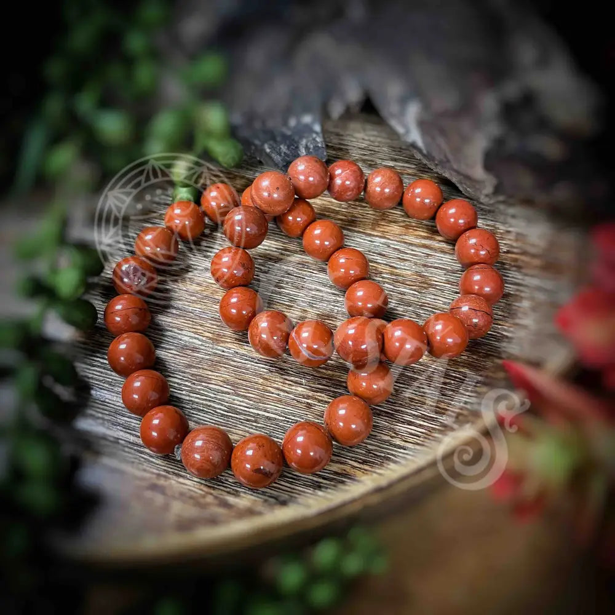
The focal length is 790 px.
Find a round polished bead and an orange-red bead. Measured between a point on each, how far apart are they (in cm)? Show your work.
Round polished bead: at (349, 420), depth ≈ 15.0 cm
Orange-red bead: at (257, 461), depth ≈ 14.7 cm
Offset across the image ≈ 1.9 cm
Depth offset = 15.0 - 14.7 = 0.3 cm
Total distance = sqrt(offset across the image^2 + depth offset^2) = sqrt(1.9^2 + 0.3^2) = 1.9 cm
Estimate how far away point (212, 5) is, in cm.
12.4
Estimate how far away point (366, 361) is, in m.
0.156
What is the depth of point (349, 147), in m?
0.188
